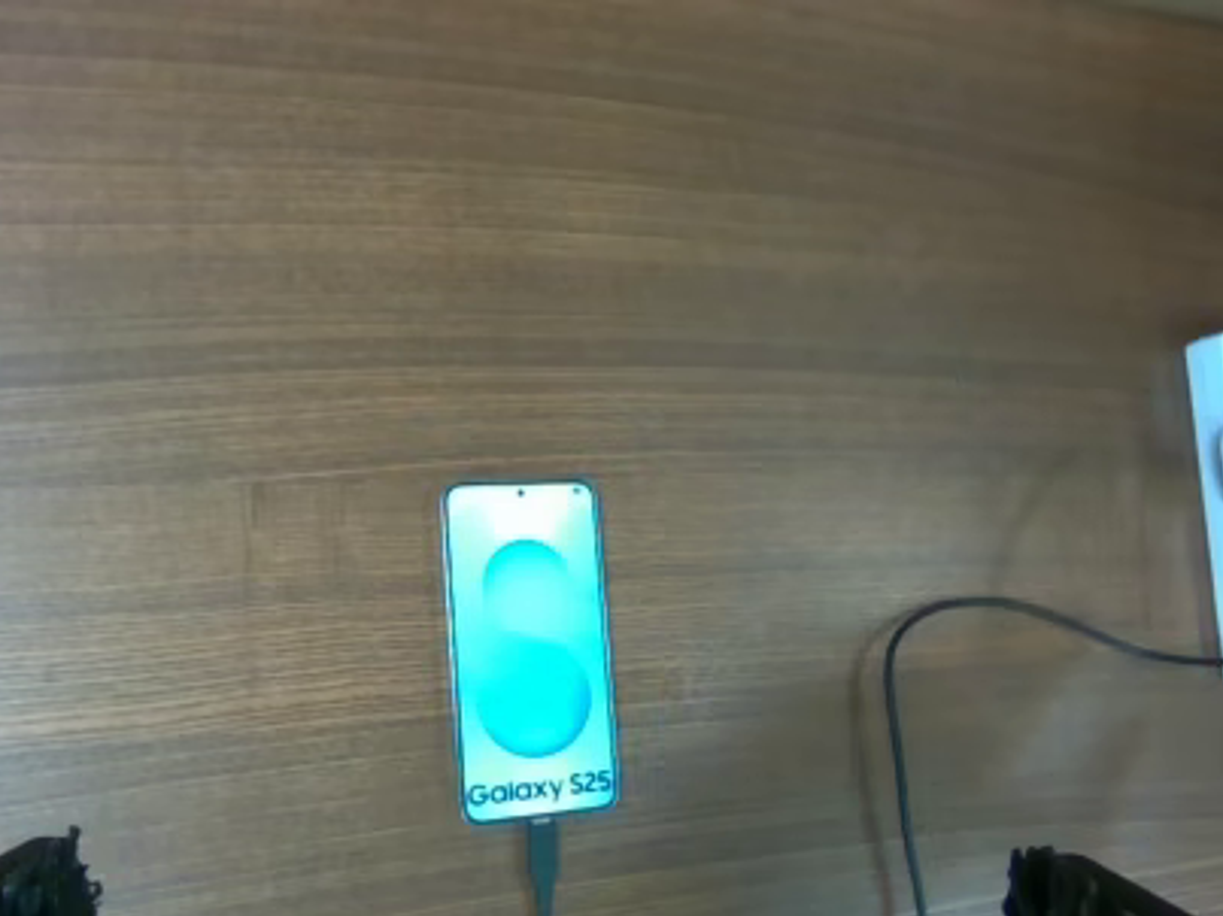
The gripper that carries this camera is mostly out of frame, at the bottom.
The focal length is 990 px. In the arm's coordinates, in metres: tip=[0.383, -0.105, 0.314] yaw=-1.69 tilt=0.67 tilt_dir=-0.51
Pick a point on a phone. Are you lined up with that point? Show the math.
Phone: at (523, 526)
Spot straight below the gripper: (333, 741)
Error right in the image ≈ 0.077 m
Error up in the image ≈ 0.095 m
Image right, in the arm's axes = (cos(yaw), sin(yaw)) = (cos(-1.69), sin(-1.69)) = (-0.119, -0.993)
Image up, in the arm's axes = (-sin(yaw), cos(yaw)) = (0.993, -0.119)
Move = error right × image right + error up × image up = 0.077 × (-0.119, -0.993) + 0.095 × (0.993, -0.119) = (0.085, -0.088) m
Goal = tip + move = (0.383, -0.105) + (0.085, -0.088) = (0.468, -0.193) m
Length of the move = √(0.085² + (-0.088)²) = 0.122 m
Lined up (within 0.02 m)? 0.122 ≥ 0.02, so no
